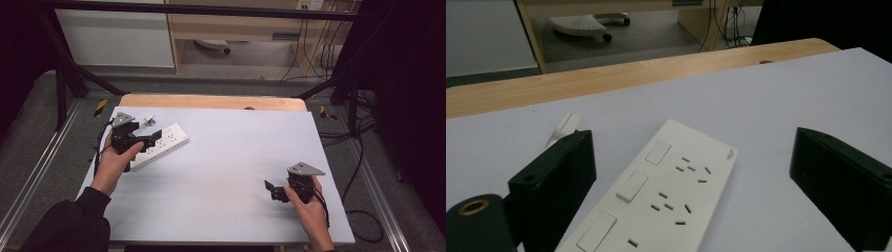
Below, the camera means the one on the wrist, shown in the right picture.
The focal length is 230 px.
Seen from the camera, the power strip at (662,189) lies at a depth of 7.7 inches.
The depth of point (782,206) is 8.9 inches.
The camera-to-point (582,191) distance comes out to 3.4 inches.
